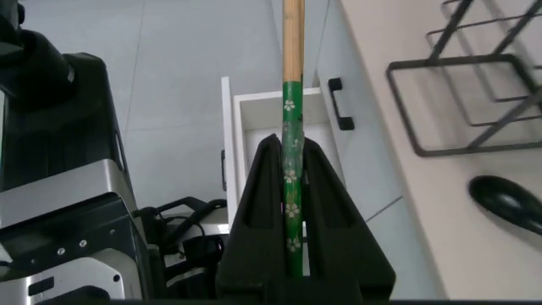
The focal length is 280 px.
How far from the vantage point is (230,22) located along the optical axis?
1.46 meters

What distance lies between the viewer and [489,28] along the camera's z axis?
0.34 metres

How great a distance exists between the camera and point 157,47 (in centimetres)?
151.0

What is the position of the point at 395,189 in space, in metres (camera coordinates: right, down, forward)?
(0.150, 0.042, 0.324)

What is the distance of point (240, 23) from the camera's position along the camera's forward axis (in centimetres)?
144.0

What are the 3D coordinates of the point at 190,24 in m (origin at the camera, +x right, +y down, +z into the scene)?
(-0.430, -0.710, 1.519)

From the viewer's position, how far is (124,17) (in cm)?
167.9

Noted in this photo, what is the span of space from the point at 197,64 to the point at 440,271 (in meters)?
1.38

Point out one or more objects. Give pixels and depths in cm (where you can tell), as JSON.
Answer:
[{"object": "chopstick", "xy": [291, 51]}, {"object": "drawer", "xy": [258, 113], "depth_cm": 73.9}]

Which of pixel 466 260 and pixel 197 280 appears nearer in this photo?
pixel 466 260

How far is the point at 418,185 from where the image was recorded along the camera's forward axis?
264mm

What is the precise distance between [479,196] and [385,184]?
112 millimetres

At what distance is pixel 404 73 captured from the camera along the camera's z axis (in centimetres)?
31.6

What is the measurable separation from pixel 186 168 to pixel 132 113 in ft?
1.48

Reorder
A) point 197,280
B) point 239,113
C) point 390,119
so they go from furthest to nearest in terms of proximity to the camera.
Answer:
point 197,280 → point 239,113 → point 390,119

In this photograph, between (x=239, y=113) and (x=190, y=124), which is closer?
(x=239, y=113)

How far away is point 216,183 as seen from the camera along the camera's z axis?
115.0 cm

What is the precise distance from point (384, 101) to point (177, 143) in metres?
1.09
